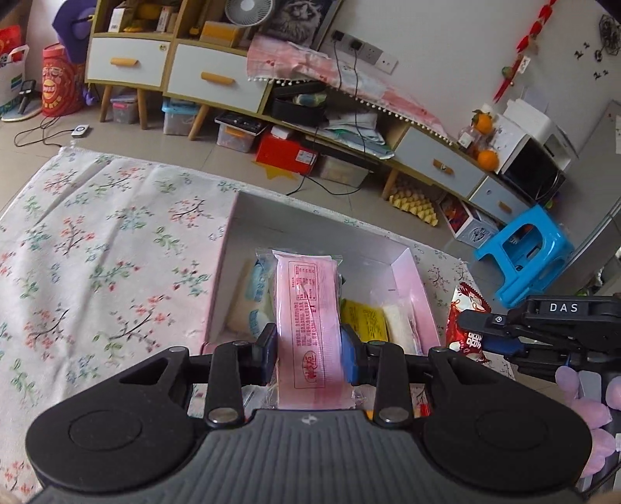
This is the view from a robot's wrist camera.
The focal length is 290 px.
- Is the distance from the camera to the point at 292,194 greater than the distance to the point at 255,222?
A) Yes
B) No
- A
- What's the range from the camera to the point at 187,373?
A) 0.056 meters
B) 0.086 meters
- B
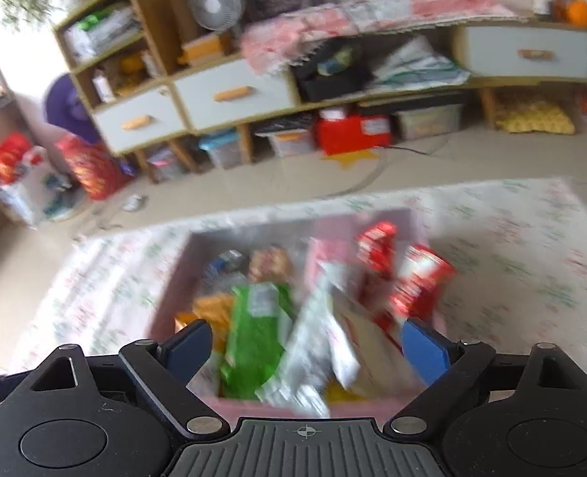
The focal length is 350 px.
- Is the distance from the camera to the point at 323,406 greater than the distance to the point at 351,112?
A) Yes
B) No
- B
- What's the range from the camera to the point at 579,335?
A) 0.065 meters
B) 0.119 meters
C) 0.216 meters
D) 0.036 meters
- C
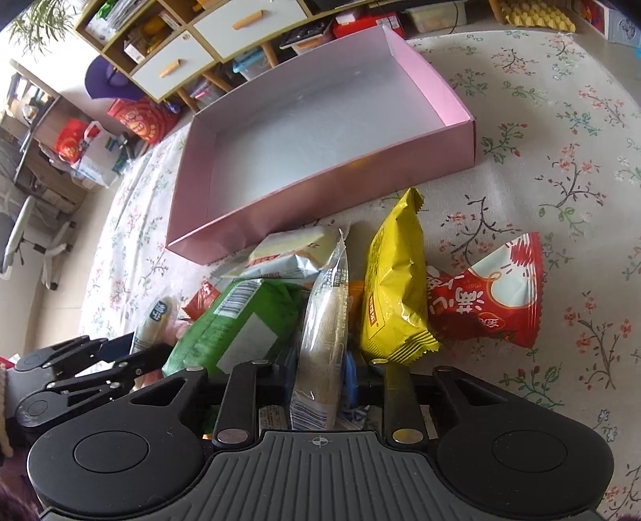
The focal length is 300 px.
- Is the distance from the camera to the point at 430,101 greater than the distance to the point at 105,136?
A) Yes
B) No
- B
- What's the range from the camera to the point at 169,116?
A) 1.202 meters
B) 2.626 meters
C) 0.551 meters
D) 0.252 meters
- A
